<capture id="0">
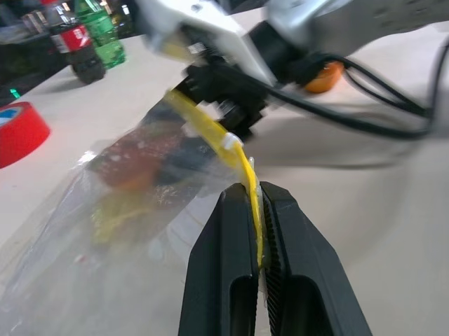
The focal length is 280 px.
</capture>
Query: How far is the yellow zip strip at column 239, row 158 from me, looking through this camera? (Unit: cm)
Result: About 10.1 cm.
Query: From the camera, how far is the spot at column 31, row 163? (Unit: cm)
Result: About 35.2 cm.
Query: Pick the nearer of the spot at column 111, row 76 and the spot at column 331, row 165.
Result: The spot at column 331, row 165.
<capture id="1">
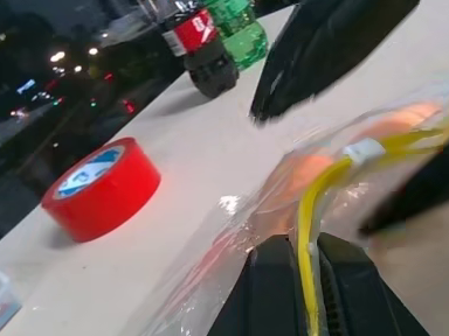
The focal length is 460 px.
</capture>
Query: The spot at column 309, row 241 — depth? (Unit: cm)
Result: About 8.6 cm.
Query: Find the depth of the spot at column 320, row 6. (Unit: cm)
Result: About 10.0 cm.
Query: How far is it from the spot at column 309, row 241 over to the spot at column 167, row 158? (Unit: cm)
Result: About 43.3 cm.
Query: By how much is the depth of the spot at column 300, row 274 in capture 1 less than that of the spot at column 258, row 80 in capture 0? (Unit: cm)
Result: 9.0 cm.
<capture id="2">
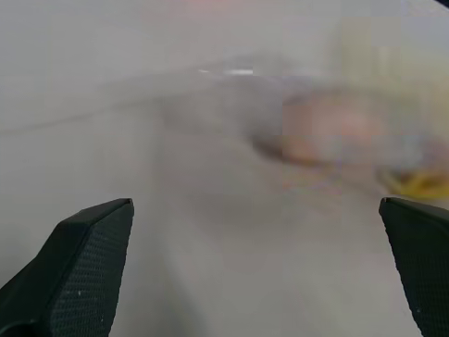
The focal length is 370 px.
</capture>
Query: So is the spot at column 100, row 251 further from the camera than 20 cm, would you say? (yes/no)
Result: No.
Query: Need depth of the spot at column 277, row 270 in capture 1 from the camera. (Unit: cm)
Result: About 7.6 cm.
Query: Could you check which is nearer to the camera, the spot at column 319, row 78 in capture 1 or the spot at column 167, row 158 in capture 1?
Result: The spot at column 319, row 78 in capture 1.
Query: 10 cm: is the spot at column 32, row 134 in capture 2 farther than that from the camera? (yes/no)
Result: Yes.
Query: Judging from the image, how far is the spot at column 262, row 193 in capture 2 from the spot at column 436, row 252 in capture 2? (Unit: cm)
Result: About 12.8 cm.
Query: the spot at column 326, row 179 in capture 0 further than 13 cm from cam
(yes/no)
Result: Yes.
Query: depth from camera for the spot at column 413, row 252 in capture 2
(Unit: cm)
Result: About 8.4 cm.
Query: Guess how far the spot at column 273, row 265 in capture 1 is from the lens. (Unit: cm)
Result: About 7.7 cm.
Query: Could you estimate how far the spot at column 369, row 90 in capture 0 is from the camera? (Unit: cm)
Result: About 24.7 cm.
